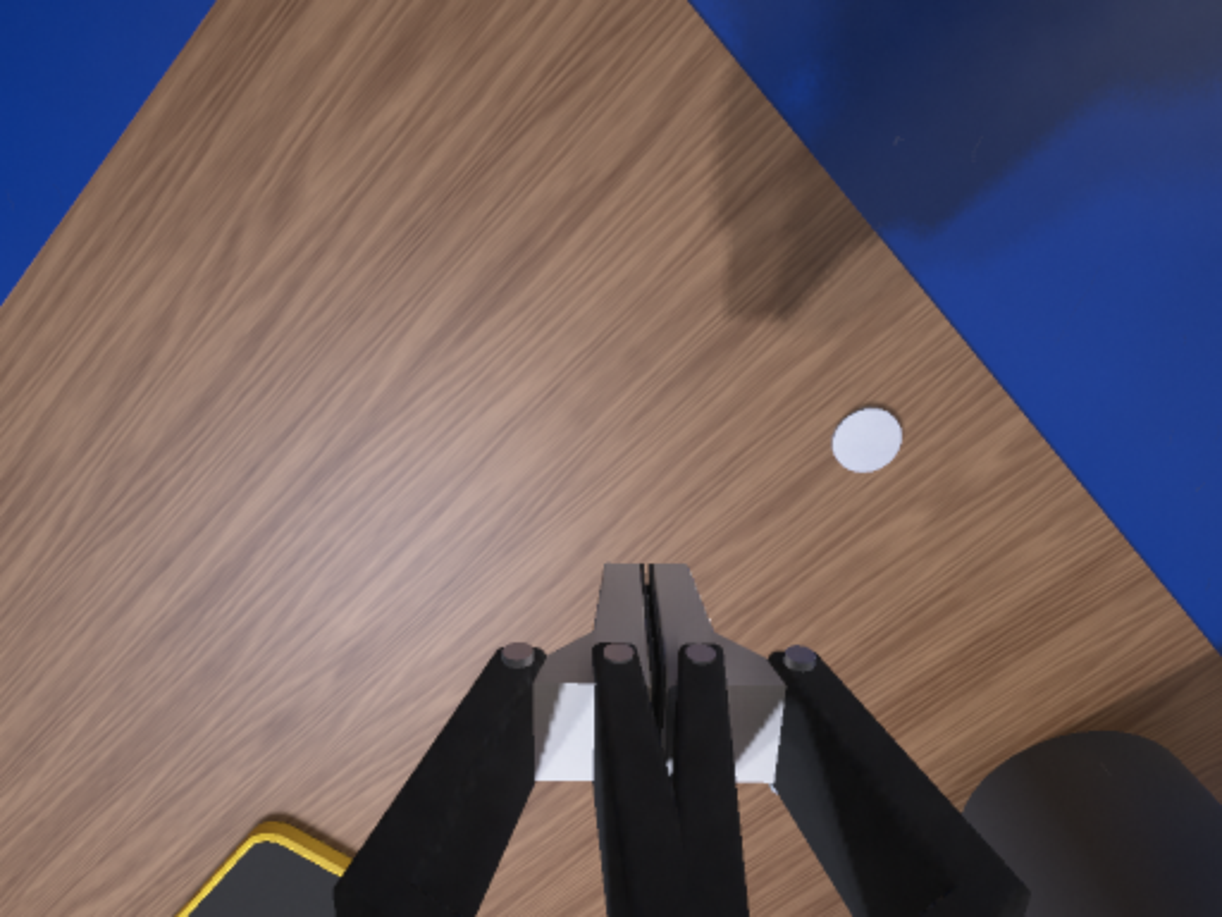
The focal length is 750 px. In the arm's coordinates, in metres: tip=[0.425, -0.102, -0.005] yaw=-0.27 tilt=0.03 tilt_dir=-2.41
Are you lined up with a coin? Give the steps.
Coin: at (867, 440)
Going straight down, the gripper lands at: (634, 459)
Error right in the image ≈ 0.066 m
Error up in the image ≈ 0.008 m
Image right, in the arm's axes = (cos(yaw), sin(yaw)) = (cos(-0.27), sin(-0.27)) = (0.964, -0.267)
Image up, in the arm's axes = (-sin(yaw), cos(yaw)) = (0.267, 0.964)
Move = error right × image right + error up × image up = 0.066 × (0.964, -0.267) + 0.008 × (0.267, 0.964) = (0.066, -0.010) m
New position = tip + move = (0.425, -0.102) + (0.066, -0.010) = (0.491, -0.112) m
Length of the move = √(0.066² + (-0.010)²) = 0.067 m
Lined up (within 0.02 m)? 0.067 ≥ 0.02, so no
